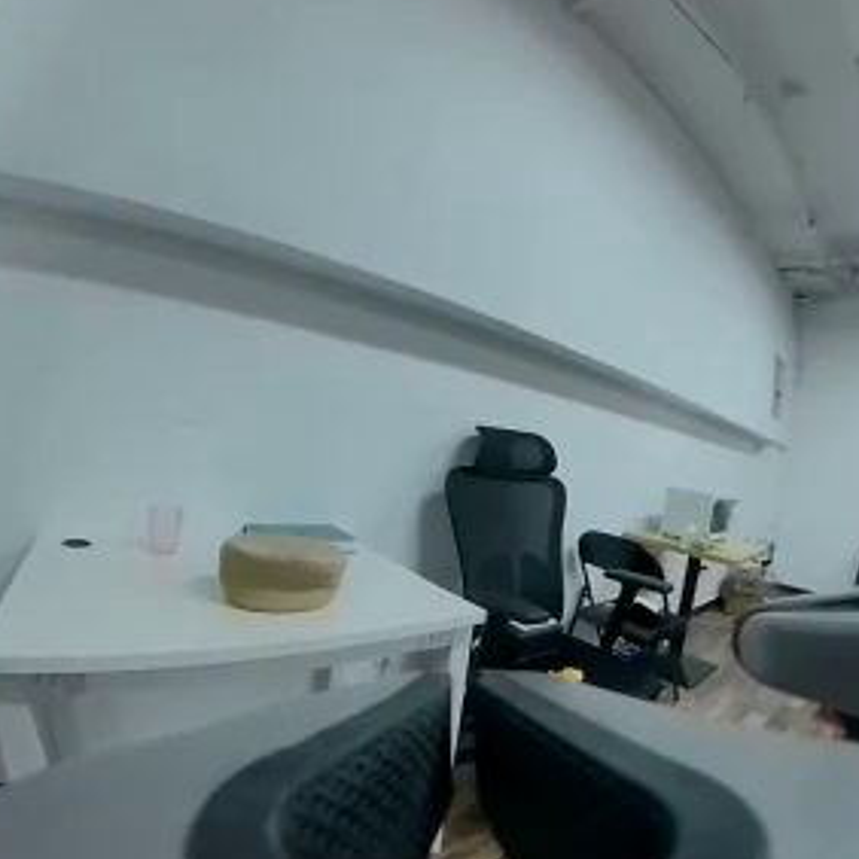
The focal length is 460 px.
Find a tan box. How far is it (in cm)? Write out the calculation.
Location: (284, 571)
Edges: (223, 572), (342, 572)
Apparent span = 342 - 223 = 119 px
Physical span ≈ 20.0 cm
Depth = focal length * physical span / apparent span = 460 * 20.0 / 119 = 77.3 cm
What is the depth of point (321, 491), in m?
1.267
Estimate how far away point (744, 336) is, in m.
2.994
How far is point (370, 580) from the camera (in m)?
0.959
